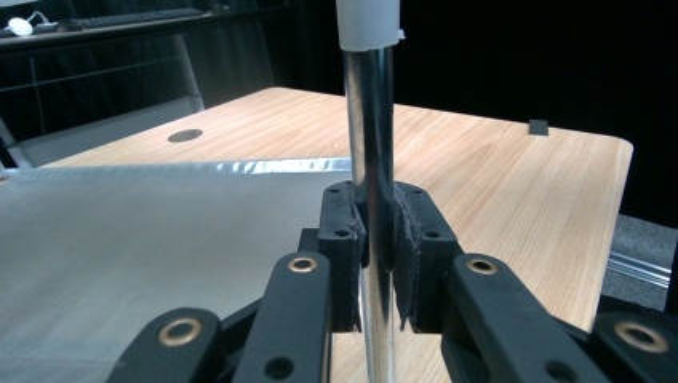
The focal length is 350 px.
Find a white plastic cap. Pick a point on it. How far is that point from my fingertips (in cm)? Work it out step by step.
Where the fingertips would meet: pixel (369, 214), depth ≈ 11.4 cm
White plastic cap: pixel (366, 23), depth ≈ 7.1 cm
Ahead = object depth - fingertip depth = 7.1 - 11.4 = -4.3 cm
Right of the fingertips ≈ -0.4 cm
Down from the fingertips ≈ -4.2 cm
Distance = √(ahead² + right² + down²) = √((-4.3)² + (-0.4)² + (-4.2)²) = 6.0 cm
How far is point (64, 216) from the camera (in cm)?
34.3
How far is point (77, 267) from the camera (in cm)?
27.5
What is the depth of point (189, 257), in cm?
27.4
